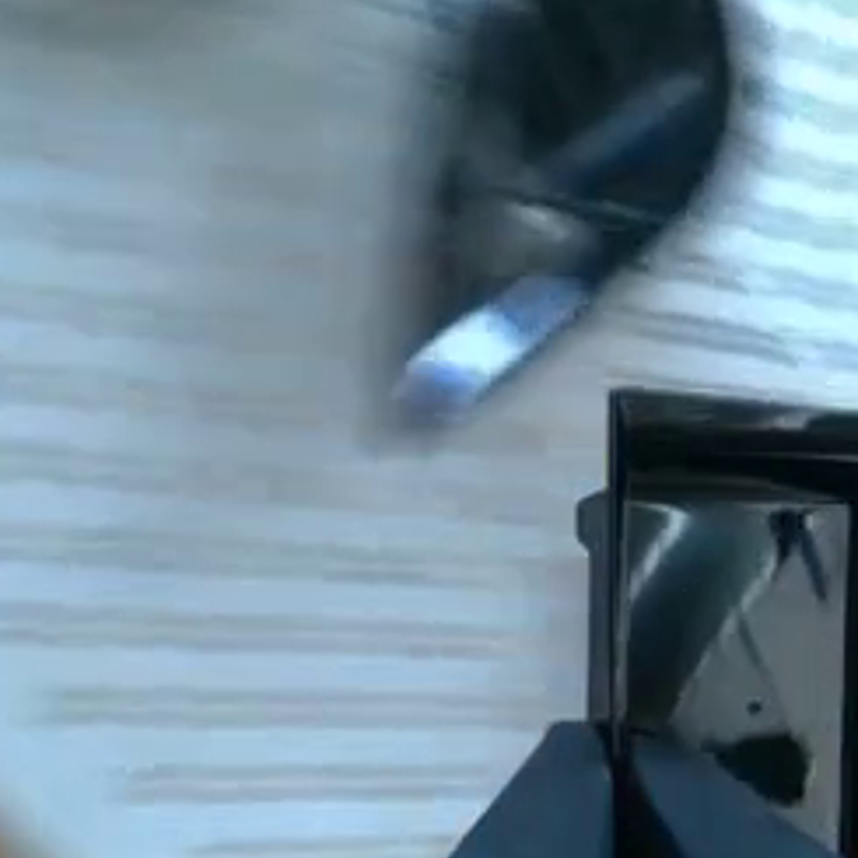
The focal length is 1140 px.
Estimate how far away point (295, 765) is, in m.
0.177
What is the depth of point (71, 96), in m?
0.162
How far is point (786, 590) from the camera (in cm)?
11.9
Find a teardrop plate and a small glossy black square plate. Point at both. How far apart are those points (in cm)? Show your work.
Teardrop plate: at (579, 117), depth ≈ 18.2 cm
Small glossy black square plate: at (824, 691), depth ≈ 12.1 cm
Difference in the image plane ≈ 8.9 cm
Depth difference = 18.2 − 12.1 = 6.1 cm
Total distance = √(difference in the image plane² + depth difference²) = √(8.9² + 6.1²) = 10.8 cm
